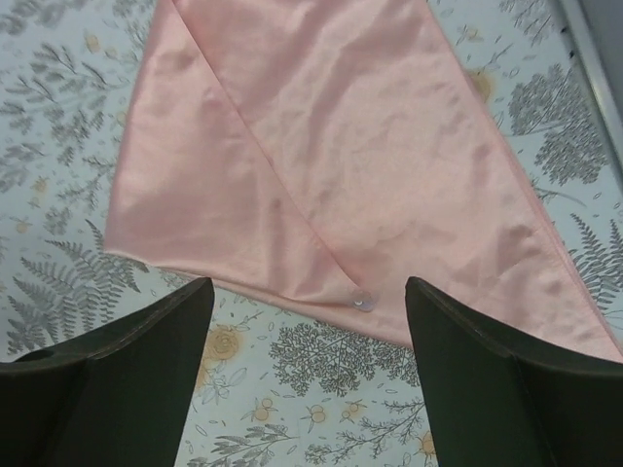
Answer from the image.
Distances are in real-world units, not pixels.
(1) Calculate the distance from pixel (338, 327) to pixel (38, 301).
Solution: 10 inches.
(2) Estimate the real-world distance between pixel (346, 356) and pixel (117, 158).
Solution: 10 inches.
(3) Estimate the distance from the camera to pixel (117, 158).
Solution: 13 inches.
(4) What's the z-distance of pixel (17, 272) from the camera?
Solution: 13 inches.
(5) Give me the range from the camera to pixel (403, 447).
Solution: 12 inches.
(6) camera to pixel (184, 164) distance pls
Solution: 12 inches.
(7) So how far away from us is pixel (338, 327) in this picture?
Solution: 12 inches.
